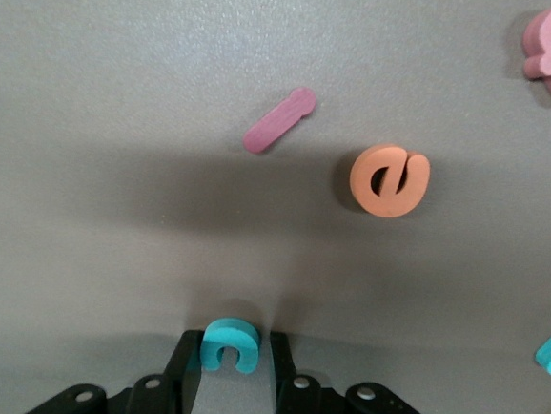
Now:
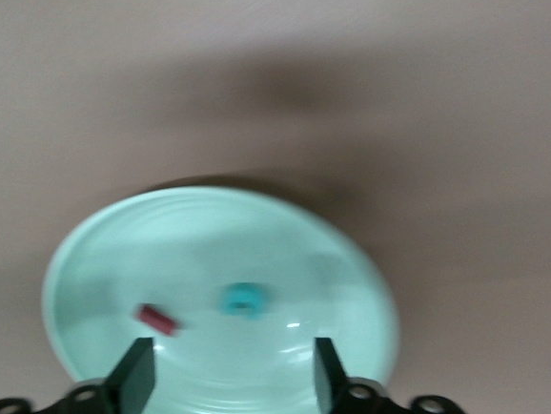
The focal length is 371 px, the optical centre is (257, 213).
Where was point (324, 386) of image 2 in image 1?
on the gripper
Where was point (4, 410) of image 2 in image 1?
on the gripper
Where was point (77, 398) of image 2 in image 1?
on the gripper
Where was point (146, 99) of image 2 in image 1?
out of view
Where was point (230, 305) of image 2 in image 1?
out of view
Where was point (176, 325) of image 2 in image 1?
out of view
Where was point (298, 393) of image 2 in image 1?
out of view
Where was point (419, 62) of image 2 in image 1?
out of view
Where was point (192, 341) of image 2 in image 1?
out of view
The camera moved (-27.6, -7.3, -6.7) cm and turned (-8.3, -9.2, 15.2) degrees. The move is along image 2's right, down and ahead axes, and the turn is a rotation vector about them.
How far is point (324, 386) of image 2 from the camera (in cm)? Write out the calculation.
Same point in image 1: it moves with the camera, so can't triangulate
Depth by eye ≈ 12.9 cm
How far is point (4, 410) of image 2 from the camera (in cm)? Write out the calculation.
Same point in image 1: it moves with the camera, so can't triangulate
Depth by eye ≈ 10.0 cm
